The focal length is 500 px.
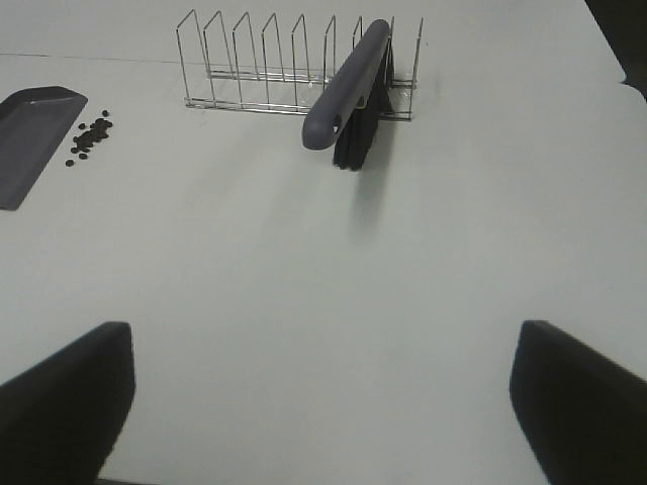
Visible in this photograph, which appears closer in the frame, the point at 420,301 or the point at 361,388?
the point at 361,388

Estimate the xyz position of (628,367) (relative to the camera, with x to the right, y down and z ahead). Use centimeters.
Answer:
(24.1, 11.3, 40.4)

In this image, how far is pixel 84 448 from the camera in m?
0.10

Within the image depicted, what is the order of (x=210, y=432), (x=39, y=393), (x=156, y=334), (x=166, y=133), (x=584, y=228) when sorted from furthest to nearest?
(x=166, y=133), (x=584, y=228), (x=156, y=334), (x=210, y=432), (x=39, y=393)

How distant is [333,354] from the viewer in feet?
1.37

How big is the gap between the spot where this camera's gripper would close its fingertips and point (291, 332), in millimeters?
319

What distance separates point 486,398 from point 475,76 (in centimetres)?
49.1

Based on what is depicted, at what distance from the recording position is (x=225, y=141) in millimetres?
627

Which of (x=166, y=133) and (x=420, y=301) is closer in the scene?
(x=420, y=301)

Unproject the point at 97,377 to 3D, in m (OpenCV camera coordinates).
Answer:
(-0.044, 0.030, 0.100)

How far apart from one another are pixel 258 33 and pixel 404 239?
1.653 feet

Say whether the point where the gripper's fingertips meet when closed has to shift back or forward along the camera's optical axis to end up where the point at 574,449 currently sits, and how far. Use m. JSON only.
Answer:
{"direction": "back", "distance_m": 0.024}

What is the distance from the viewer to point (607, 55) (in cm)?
76.0

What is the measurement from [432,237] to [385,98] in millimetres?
232

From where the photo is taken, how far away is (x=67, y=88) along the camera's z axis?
720mm

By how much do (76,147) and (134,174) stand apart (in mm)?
99

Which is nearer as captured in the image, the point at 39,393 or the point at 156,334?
the point at 39,393

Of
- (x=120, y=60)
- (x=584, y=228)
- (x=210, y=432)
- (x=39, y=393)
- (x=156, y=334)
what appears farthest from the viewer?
(x=120, y=60)

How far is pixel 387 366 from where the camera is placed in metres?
0.41

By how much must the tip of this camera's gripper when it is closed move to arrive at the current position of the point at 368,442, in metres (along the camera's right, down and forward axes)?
(0.032, 0.125, 0.247)

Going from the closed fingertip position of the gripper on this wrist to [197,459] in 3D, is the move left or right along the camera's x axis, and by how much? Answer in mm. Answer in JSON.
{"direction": "left", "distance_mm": 89}

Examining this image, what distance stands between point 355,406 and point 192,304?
0.562ft

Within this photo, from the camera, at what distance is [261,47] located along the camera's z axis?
2.631ft

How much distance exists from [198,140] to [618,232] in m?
0.48

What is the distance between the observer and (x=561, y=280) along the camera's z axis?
1.528ft

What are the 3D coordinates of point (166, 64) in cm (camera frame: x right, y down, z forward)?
(-23.8, -24.4, 77.0)

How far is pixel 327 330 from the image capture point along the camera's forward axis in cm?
43.3
